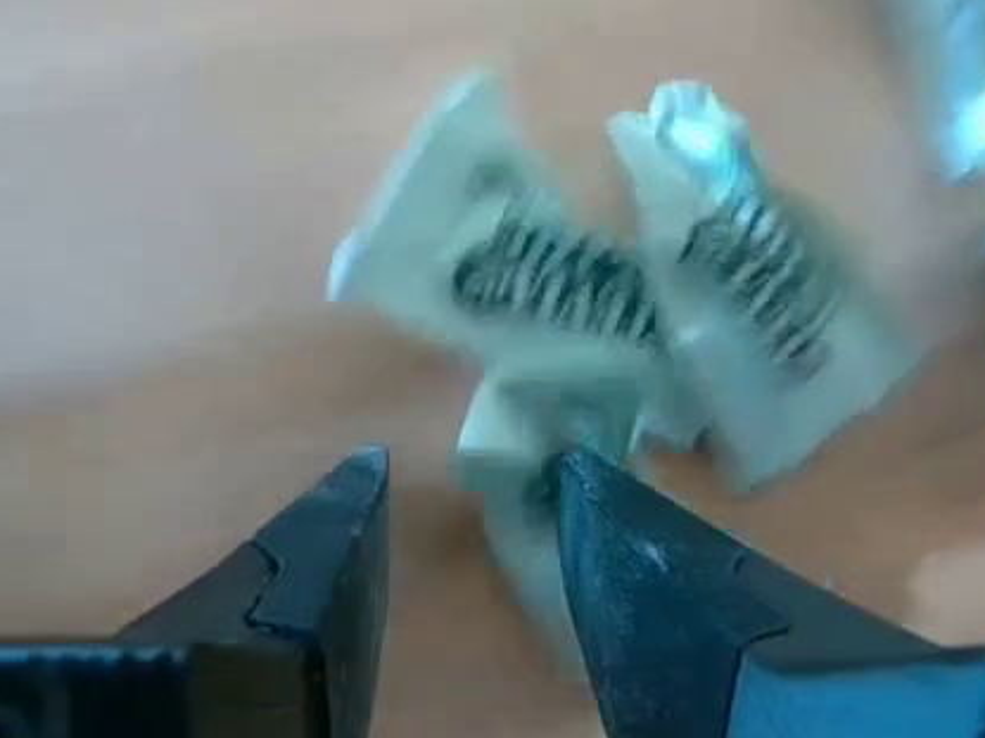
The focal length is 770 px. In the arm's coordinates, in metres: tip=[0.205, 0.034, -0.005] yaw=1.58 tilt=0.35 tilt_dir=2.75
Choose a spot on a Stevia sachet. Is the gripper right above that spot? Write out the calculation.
Stevia sachet: at (563, 430)
Spot straight below the gripper: (481, 486)
Error right in the picture ≈ 0.012 m
Error up in the picture ≈ 0.009 m
Picture right, in the arm's axes = (cos(yaw), sin(yaw)) = (cos(1.58), sin(1.58)) = (-0.009, 1.000)
Picture up, in the arm's axes = (-sin(yaw), cos(yaw)) = (-1.000, -0.009)
Move = error right · picture right + error up · picture up = 0.012 · (-0.009, 1.000) + 0.009 · (-1.000, -0.009) = (-0.009, 0.012) m
Target = tip + move = (0.205, 0.034) + (-0.009, 0.012) = (0.196, 0.046) m
Length of the move = √((-0.009)² + 0.012²) = 0.015 m
Lined up (within 0.02 m)? 0.015 < 0.02, so yes
